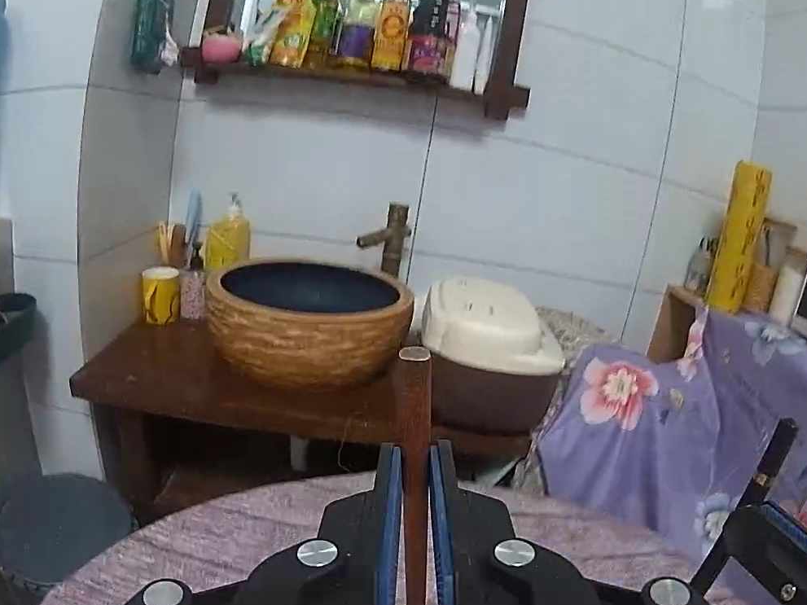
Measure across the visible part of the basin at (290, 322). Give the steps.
Physical size ≈ 33.8 cm
Opposite edges: (206, 316), (406, 332)
Size in the image = √((406 − 206)² + (332 − 316)²) = 201 px
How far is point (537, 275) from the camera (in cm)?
119.4
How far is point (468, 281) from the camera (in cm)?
91.0
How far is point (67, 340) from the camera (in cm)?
74.2
